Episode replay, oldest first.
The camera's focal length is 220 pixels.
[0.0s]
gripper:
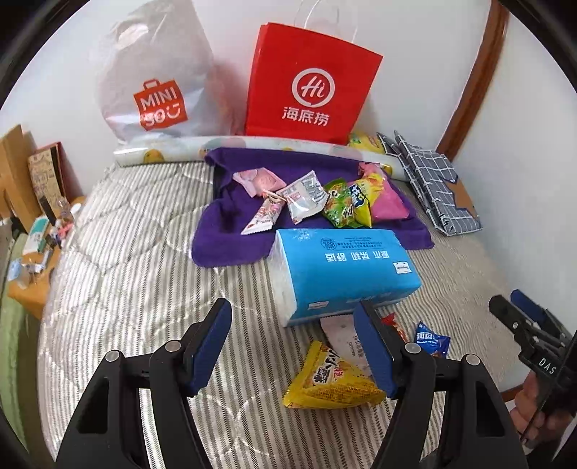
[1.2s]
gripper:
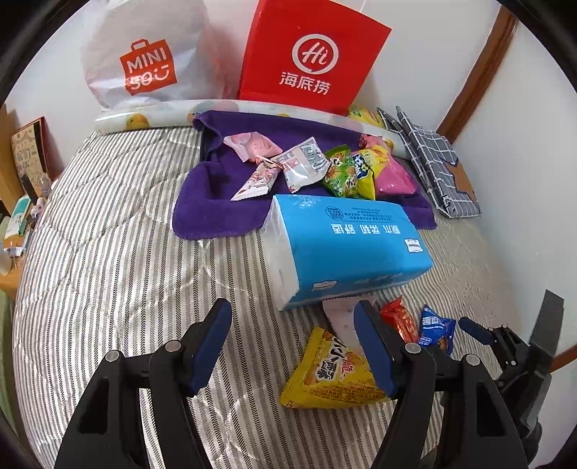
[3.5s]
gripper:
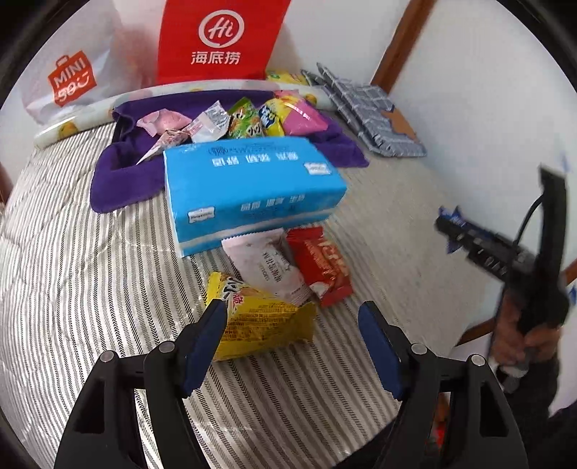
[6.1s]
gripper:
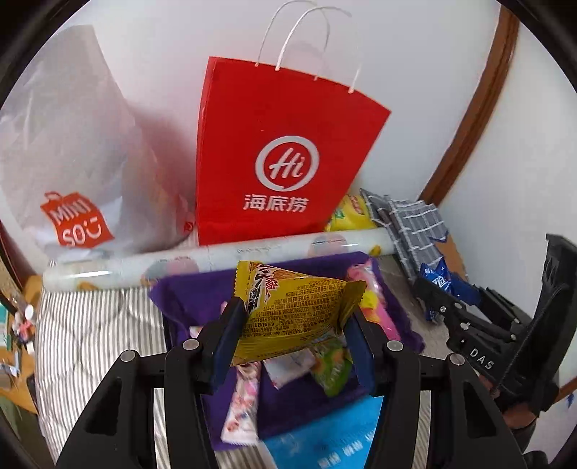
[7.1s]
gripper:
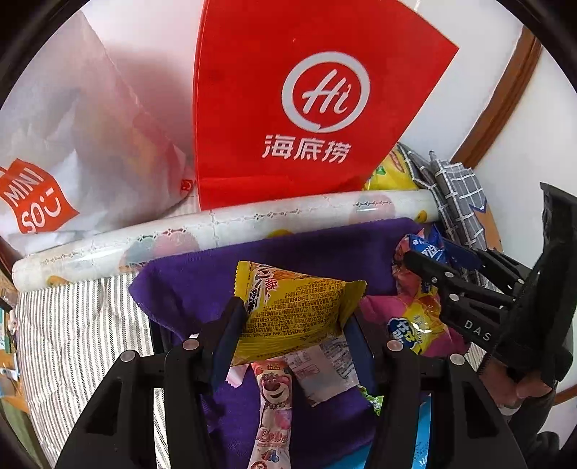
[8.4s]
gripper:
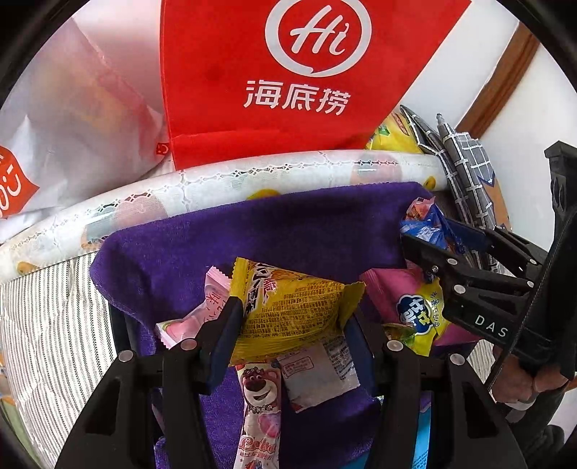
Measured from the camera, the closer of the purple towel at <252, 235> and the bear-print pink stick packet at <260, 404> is the bear-print pink stick packet.
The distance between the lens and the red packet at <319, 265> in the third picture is 0.174m.
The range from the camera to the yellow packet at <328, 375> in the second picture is 0.136m.
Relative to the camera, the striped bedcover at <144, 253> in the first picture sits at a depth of 0.226m.
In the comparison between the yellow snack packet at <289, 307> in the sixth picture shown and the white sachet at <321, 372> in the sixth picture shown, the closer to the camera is the yellow snack packet.
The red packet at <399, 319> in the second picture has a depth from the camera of 0.181m.
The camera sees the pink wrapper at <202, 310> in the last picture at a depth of 0.125m.
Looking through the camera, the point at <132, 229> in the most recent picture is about 0.127m away.
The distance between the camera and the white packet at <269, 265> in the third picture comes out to 0.167m.
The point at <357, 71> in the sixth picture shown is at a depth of 0.142m.
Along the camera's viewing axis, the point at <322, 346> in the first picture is 0.198m out.
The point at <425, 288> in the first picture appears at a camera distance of 0.295m.
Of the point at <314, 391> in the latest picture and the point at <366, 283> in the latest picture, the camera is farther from the point at <366, 283> in the latest picture.
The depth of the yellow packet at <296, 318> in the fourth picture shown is 0.109m.
